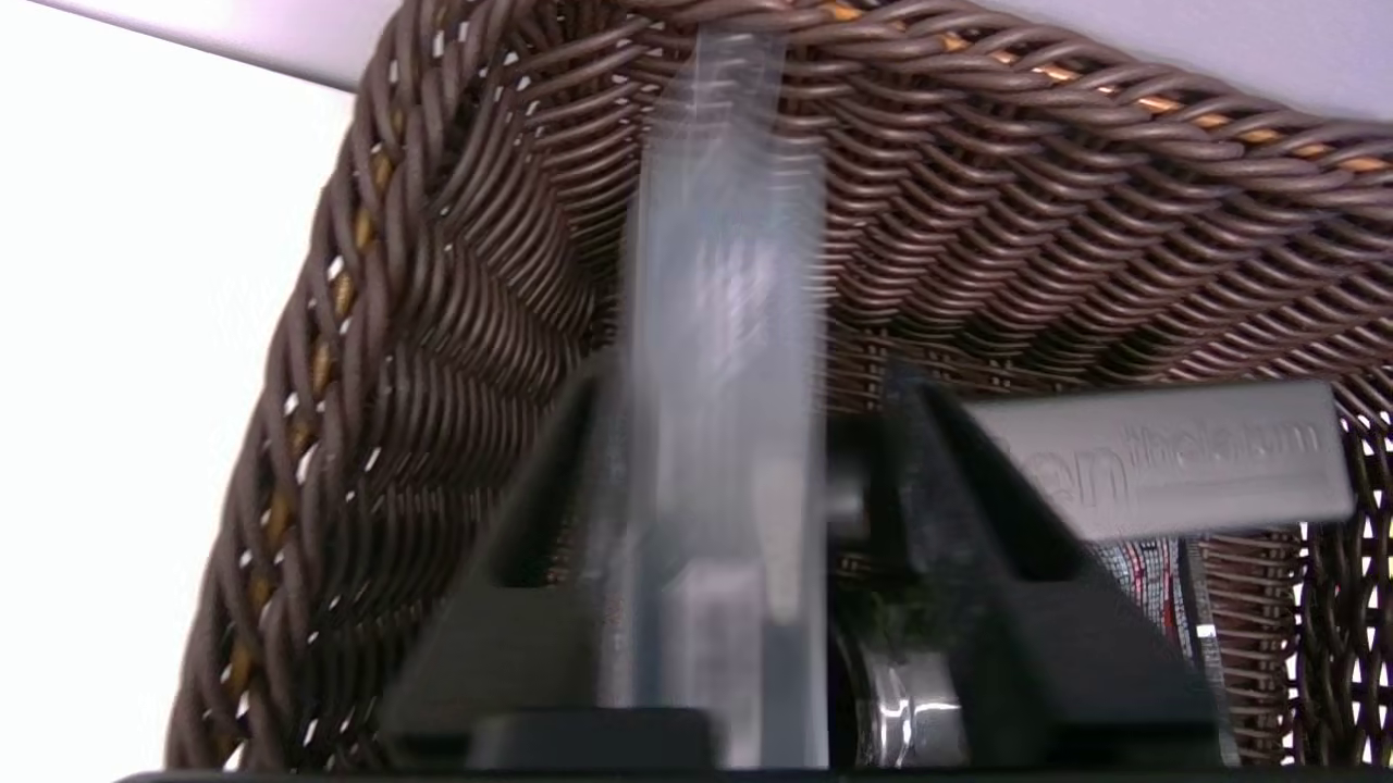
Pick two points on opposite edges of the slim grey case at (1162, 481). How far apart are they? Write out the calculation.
Actual size: about 3.2 cm
Opposite edges: (1156, 389), (1166, 534)
Apparent size = sqrt((1166 - 1156)^2 + (534 - 389)^2) = 145 px
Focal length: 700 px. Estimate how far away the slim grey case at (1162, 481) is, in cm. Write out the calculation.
Distance = focal length * actual size / apparent size = 700 * 3.2 / 145 = 15.4 cm
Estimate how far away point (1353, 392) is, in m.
0.201
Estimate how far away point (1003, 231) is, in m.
0.168
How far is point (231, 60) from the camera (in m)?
0.230
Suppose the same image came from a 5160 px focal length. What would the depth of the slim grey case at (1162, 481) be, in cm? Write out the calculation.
Distance = focal length * actual size / apparent size = 5160 * 3.2 / 145 = 113.9 cm
